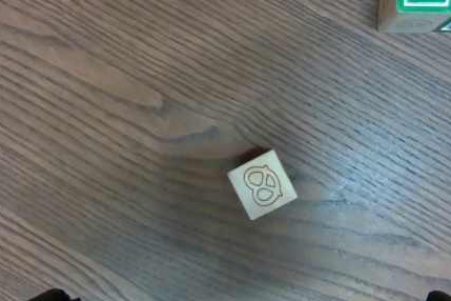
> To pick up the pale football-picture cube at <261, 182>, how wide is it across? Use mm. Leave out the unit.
29
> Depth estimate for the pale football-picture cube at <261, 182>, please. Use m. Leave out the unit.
0.190
